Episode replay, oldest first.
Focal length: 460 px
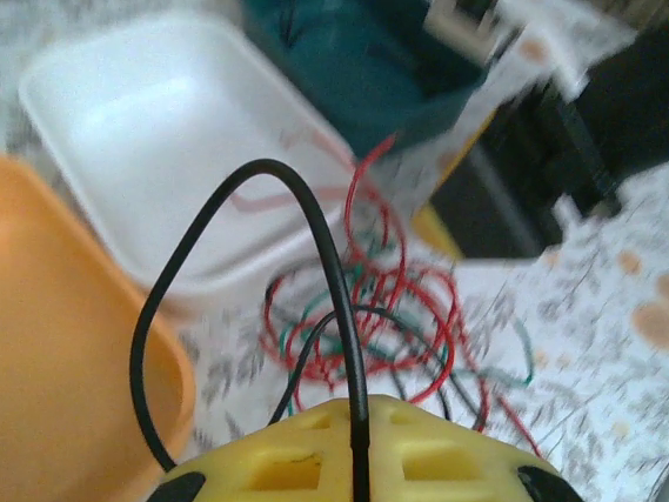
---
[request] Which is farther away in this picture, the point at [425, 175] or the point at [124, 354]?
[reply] The point at [425, 175].
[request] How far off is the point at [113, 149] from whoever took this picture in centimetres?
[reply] Approximately 38.0 cm.
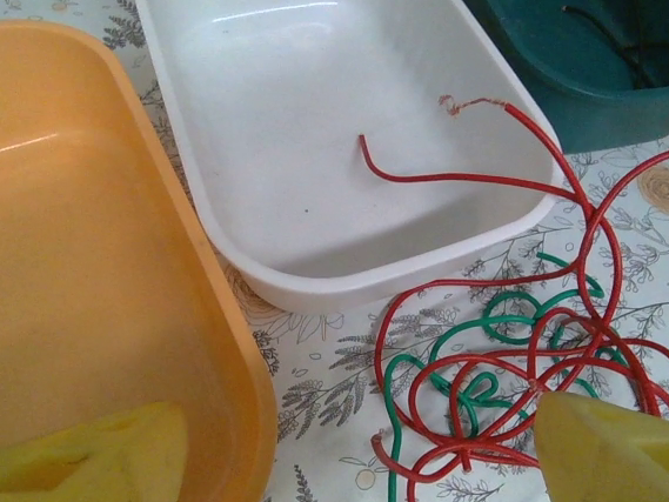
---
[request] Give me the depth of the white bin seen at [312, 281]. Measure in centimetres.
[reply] Approximately 16.5 cm.
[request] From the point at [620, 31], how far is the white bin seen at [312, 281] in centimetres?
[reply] Approximately 33.3 cm.
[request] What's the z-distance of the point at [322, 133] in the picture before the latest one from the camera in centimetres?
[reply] Approximately 32.4 cm.
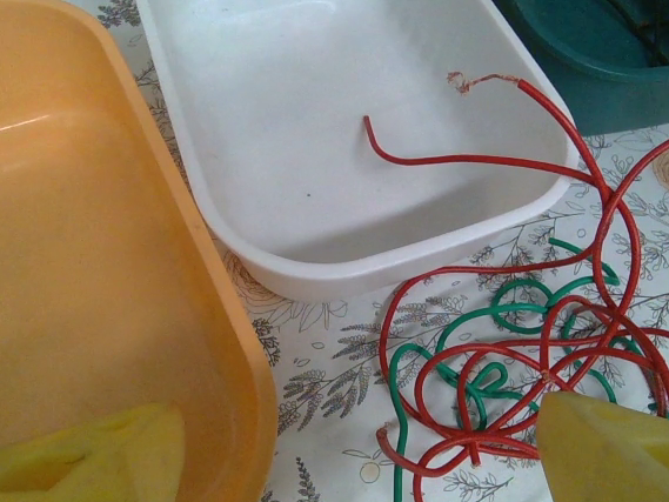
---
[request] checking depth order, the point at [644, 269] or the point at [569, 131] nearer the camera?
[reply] The point at [569, 131].
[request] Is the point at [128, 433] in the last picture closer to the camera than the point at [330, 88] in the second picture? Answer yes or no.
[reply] Yes.
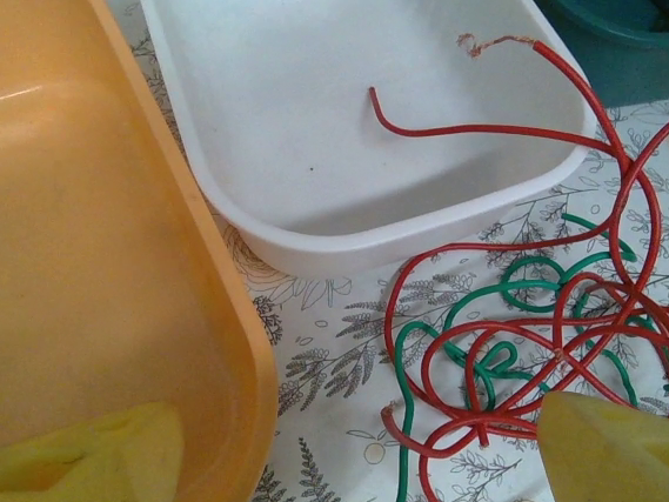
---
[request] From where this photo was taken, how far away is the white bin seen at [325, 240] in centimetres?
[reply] Approximately 14.8 cm.
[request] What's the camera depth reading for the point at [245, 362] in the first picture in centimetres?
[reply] Approximately 30.2 cm.
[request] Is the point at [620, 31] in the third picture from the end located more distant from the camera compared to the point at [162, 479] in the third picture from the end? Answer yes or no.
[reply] Yes.
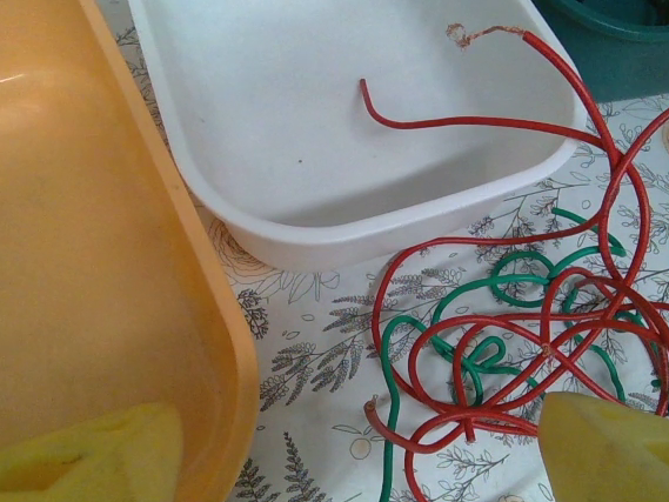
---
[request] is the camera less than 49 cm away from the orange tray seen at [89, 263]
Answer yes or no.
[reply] Yes.
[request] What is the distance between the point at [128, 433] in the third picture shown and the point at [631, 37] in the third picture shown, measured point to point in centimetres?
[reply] Approximately 38.9 cm.
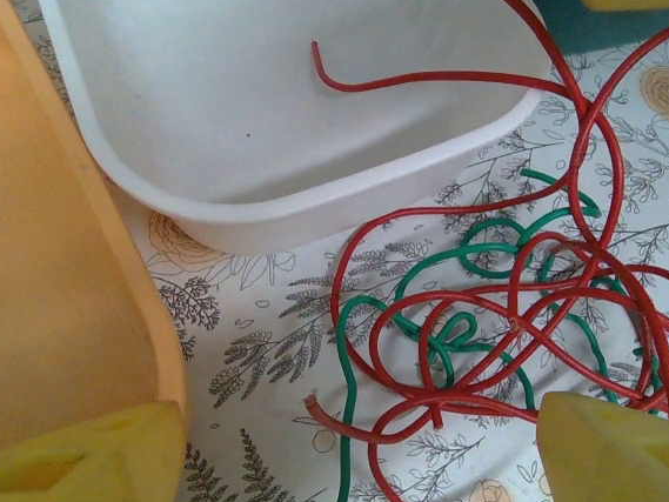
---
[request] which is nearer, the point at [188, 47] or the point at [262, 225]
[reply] The point at [262, 225].
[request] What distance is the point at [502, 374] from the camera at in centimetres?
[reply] Approximately 16.5 cm.
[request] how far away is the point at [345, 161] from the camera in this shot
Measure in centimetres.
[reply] Approximately 21.1 cm.
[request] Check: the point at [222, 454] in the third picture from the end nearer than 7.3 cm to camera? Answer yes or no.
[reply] No.
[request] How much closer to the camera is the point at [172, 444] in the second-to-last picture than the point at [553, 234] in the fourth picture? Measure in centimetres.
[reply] 13.9 cm.
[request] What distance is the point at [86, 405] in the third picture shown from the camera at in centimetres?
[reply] Approximately 19.1 cm.
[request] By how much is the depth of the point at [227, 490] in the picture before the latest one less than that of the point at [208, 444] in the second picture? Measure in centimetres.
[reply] 7.5 cm.
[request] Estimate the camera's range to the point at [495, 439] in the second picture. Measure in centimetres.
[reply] Approximately 20.0 cm.
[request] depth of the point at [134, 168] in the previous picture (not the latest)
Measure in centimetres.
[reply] Approximately 22.1 cm.
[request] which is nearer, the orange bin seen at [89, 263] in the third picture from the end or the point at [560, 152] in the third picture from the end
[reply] The point at [560, 152] in the third picture from the end.
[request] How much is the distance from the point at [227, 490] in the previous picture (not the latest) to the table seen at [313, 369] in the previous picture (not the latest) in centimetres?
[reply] Approximately 7.8 cm.
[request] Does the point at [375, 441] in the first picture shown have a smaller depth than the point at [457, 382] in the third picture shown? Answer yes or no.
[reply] Yes.
